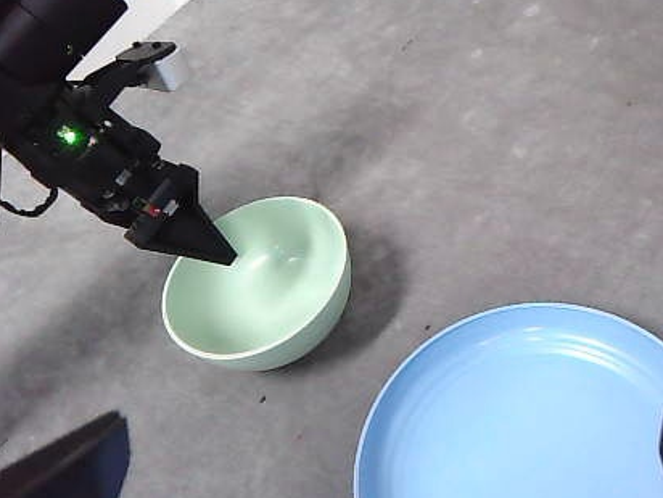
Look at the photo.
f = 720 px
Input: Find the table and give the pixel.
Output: 543,70
